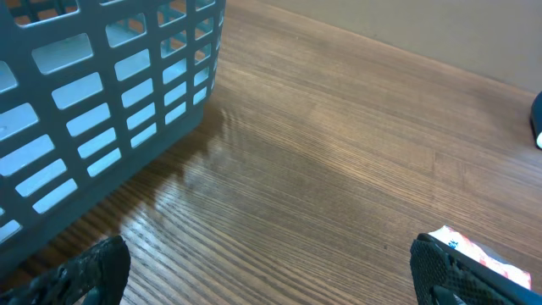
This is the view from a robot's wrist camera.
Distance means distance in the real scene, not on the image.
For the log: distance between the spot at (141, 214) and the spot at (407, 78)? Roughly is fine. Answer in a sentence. The spot at (141, 214) and the spot at (407, 78) sit about 18 in from each other.
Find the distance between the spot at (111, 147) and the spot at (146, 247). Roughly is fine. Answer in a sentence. From the spot at (111, 147) to the spot at (146, 247) it is 3 in.
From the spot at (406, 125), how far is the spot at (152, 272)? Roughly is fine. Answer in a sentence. The Euclidean distance from the spot at (406, 125) to the spot at (152, 272) measures 14 in.
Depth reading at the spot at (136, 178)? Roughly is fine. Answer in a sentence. The range from the camera to the spot at (136, 178) is 10 in.
